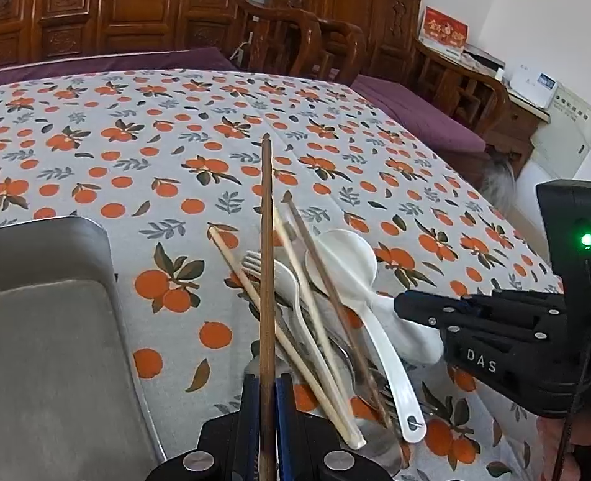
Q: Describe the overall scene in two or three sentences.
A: A table covered with a white cloth printed with orange fruit and grey leaves holds a pile of utensils, with part of a grey metal tray at the left. A black gripper reaches in from the bottom, and another black device with a green light is at the right. Wooden chairs with purple cushions stand around the table.
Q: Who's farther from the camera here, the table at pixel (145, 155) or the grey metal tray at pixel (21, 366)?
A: the table
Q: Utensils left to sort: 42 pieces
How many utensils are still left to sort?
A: There are 42 pieces left to sort.
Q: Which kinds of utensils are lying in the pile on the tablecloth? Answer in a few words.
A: Spoons, forks and chopsticks
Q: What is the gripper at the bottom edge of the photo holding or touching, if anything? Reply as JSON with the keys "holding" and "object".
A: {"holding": true, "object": "thin brown wooden stick, like a chopstick"}
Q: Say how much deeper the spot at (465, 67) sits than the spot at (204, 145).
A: approx. 95.0 cm
